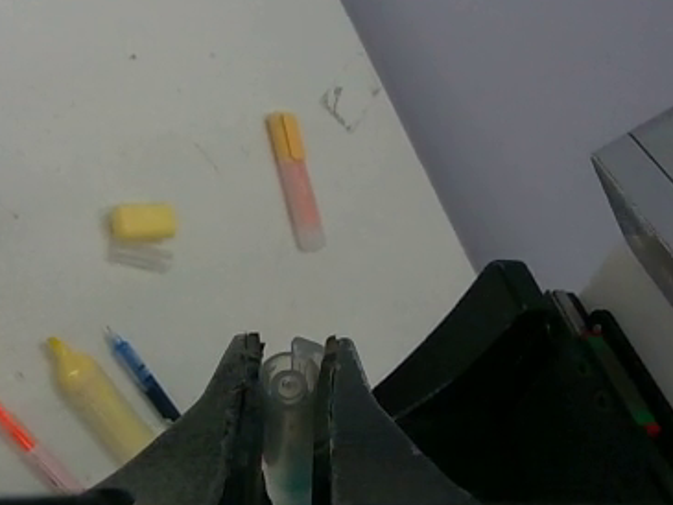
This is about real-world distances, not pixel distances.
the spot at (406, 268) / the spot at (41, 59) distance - 35.0 cm.
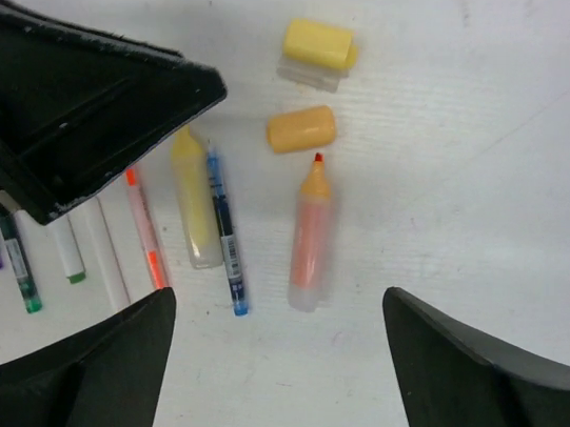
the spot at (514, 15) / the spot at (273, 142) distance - 16.3 cm.
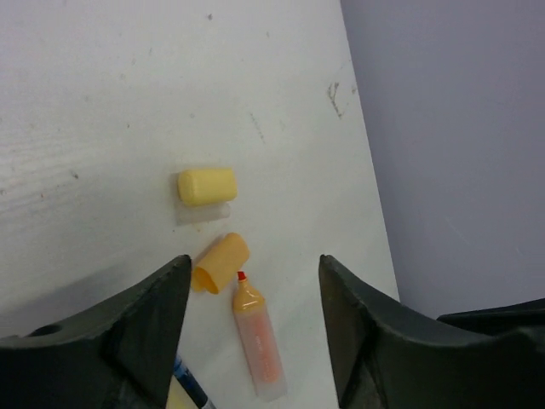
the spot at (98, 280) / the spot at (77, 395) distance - 12.0 cm.
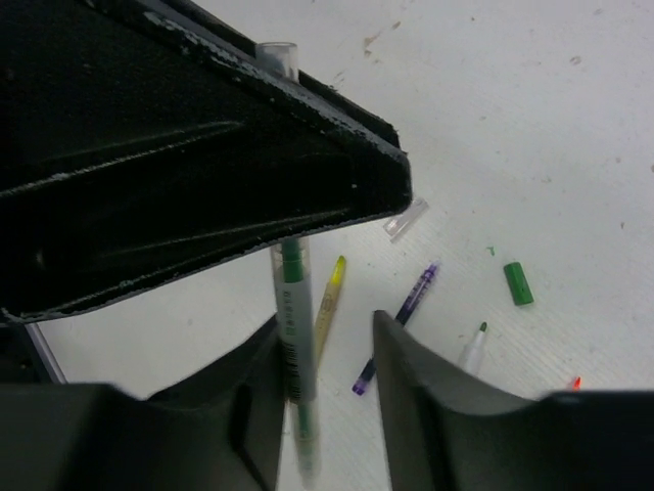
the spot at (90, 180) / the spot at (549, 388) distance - 29.7 cm.
